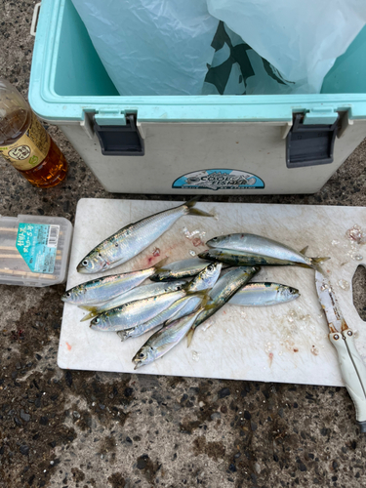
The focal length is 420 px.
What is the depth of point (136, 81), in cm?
56.7
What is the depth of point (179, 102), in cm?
45.0
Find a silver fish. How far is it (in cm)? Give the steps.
Location: (134, 239)
Edges: (77, 270), (195, 202)
Span in the image = √((195 - 77)² + (270 - 202)²) = 136 px
Physical span ≈ 19.9 cm
Depth = focal length × physical span / span in the image = 420 × 19.9 / 136 = 61.5 cm
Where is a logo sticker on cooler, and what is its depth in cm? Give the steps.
Location: (219, 180)
Edges: (174, 182), (263, 181)
Span in the image = √((263 - 174)² + (182 - 181)²) = 89 px
Physical span ≈ 12.5 cm
Depth = focal length × physical span / span in the image = 420 × 12.5 / 89 = 59.0 cm
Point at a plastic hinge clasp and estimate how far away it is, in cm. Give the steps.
Location: (309, 142)
Edges: (286, 159), (337, 125)
Span in the image = √((337 - 286)² + (159 - 125)²) = 61 px
Physical span ≈ 6.9 cm
Depth = focal length × physical span / span in the image = 420 × 6.9 / 61 = 47.5 cm
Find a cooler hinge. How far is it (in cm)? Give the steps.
Location: (118, 134)
Edges: (94, 115), (143, 154)
Span in the image = √((143 - 94)² + (154 - 115)²) = 63 px
Physical span ≈ 7.0 cm
Depth = focal length × physical span / span in the image = 420 × 7.0 / 63 = 46.7 cm
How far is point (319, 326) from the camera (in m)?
0.61
